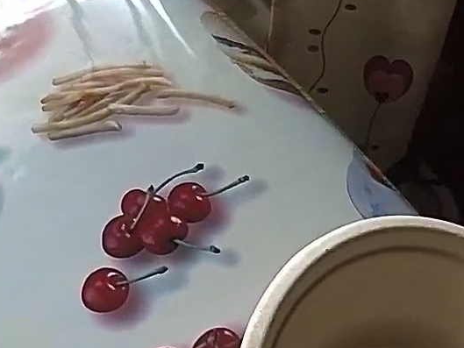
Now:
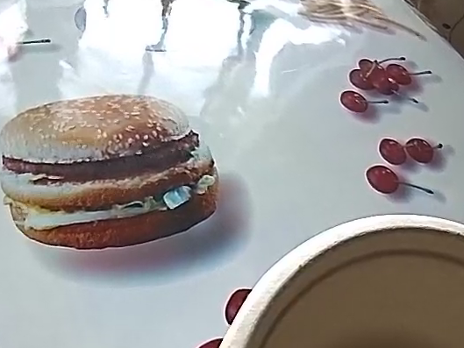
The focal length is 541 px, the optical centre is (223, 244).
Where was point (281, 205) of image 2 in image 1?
out of view
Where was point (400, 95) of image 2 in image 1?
[191, 244]
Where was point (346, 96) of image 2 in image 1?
[94, 284]
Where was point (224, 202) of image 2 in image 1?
out of view
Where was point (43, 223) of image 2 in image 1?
out of view
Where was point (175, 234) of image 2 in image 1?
out of view
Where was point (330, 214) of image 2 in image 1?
out of view
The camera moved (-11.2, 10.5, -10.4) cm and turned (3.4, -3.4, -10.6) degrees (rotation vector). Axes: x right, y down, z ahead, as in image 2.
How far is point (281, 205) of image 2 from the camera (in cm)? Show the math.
Same point in image 1: out of view, so can't triangulate
Estimated depth ≈ 24.4 cm
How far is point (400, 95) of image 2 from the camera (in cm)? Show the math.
Same point in image 1: (191, 244)
Lens distortion: too large to triangulate
Estimated depth ≈ 31.9 cm
